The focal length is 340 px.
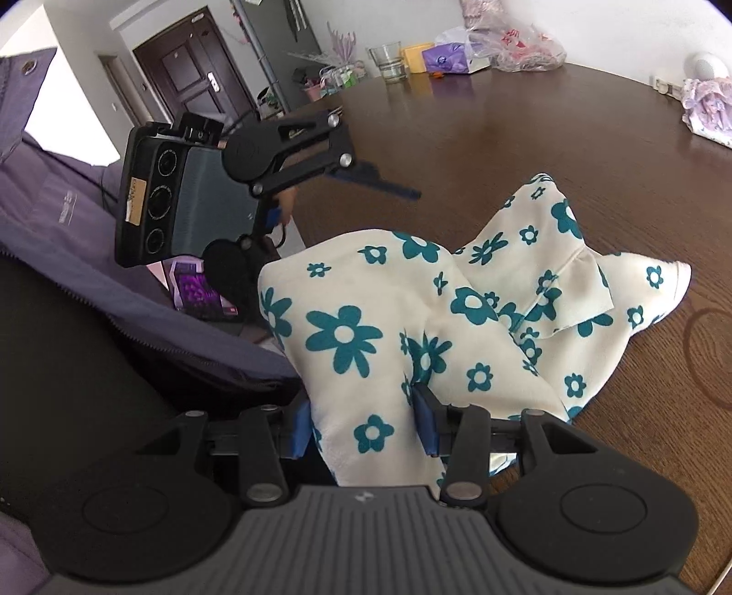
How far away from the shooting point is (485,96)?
1.664ft

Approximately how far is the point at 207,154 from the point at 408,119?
41.8cm

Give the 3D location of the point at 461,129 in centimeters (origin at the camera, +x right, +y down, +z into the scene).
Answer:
(13.7, -25.9, 42.9)

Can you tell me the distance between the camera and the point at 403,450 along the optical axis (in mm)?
118

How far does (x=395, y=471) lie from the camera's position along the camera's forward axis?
11.4 centimetres

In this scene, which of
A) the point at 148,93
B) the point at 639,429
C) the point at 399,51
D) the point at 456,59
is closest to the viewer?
the point at 639,429

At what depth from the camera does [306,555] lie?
4.0cm

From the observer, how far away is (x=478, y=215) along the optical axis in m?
0.291

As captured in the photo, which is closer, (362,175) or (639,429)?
(639,429)

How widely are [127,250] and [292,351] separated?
0.160 meters

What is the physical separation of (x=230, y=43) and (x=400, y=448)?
4.512 metres

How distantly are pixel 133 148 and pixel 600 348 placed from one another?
0.318 metres

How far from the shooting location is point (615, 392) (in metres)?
0.154

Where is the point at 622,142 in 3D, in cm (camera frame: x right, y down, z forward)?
(32.5, -21.3, 30.4)

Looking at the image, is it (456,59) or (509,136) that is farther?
(456,59)

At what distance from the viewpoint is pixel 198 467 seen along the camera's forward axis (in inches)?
2.47

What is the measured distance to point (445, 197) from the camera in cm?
32.5

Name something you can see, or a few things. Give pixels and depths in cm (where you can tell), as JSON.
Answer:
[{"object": "purple box", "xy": [446, 57], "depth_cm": 64.3}, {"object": "lilac floral cloth", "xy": [707, 110]}, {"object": "dark wooden table", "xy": [503, 137], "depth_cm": 37.9}, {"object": "glass", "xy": [388, 62]}]
